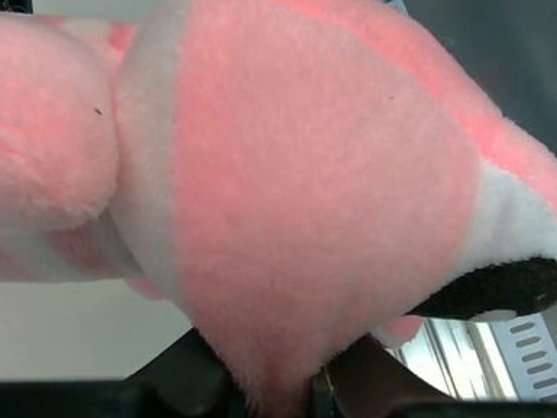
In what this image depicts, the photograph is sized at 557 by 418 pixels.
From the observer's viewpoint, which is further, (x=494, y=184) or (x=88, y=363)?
(x=88, y=363)

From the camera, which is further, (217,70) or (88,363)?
(88,363)

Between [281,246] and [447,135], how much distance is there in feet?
0.108

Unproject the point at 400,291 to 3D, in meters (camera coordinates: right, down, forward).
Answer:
(0.020, 0.013, 0.092)

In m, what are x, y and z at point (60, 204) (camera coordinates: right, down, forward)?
(-0.033, -0.001, 0.085)

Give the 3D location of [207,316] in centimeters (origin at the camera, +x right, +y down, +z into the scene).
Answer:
(-1.1, 1.7, 8.8)

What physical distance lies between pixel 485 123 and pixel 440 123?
11 mm

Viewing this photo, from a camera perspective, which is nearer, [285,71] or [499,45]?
[285,71]

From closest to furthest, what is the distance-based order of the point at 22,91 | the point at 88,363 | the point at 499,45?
the point at 22,91 < the point at 88,363 < the point at 499,45

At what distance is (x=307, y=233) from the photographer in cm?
8.5

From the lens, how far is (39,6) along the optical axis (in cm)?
59.3

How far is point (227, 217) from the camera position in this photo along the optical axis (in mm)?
84

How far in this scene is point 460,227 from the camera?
0.093 m

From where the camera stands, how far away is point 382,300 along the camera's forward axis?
92mm

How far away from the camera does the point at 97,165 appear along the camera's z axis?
3.41 inches

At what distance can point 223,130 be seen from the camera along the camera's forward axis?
84mm

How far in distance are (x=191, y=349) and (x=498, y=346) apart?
38.7 centimetres

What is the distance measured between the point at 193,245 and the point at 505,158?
54 millimetres

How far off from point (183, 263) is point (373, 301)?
0.031 m

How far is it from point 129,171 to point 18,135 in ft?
0.055

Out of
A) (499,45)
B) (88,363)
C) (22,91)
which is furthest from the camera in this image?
(499,45)

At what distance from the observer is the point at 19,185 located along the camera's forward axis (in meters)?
0.082

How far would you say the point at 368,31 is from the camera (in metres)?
0.090
